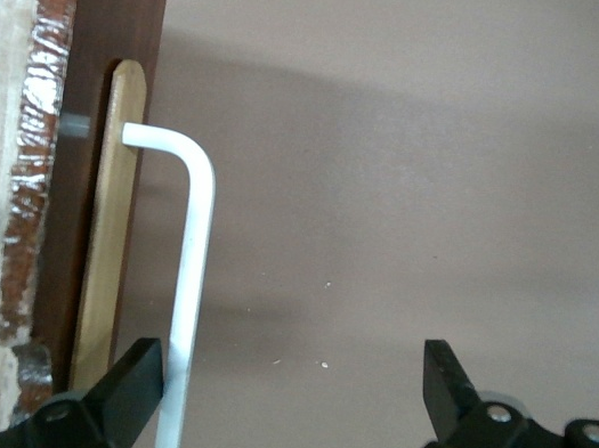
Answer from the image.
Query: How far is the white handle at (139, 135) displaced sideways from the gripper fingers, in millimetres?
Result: 47 mm to the left
